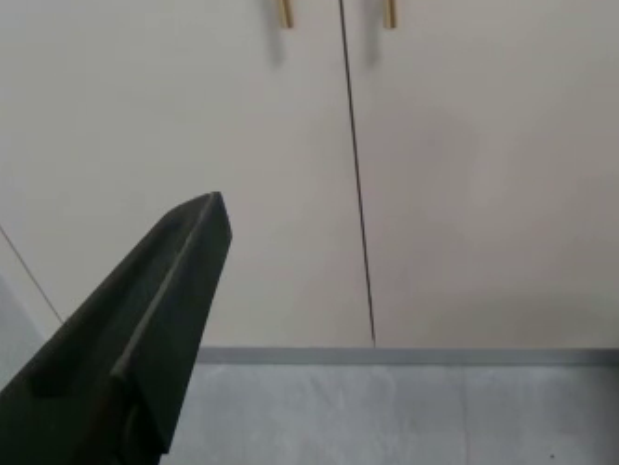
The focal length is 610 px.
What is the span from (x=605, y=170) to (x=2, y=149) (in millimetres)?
600

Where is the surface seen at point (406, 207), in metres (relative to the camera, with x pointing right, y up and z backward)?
(0.101, 0.027, -0.632)

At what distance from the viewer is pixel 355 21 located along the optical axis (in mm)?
505

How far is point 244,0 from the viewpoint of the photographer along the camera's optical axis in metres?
0.51

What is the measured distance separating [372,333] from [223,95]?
367 mm

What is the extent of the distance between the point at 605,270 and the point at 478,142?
0.782 feet

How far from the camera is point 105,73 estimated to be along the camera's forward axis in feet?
1.90

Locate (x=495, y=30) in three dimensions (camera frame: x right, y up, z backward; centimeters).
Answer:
(15.4, 16.9, -48.9)

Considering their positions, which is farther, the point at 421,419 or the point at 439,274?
the point at 421,419

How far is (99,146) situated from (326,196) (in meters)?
0.23

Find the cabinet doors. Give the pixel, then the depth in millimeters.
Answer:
(363, 112), 562 millimeters

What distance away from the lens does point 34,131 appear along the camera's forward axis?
637mm

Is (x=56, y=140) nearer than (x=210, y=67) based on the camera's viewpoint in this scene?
No

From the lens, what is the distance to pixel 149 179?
0.66m

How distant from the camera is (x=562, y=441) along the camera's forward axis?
0.77m

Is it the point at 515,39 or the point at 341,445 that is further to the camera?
the point at 341,445

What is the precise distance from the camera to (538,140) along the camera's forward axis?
55.3cm

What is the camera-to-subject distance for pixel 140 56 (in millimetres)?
561
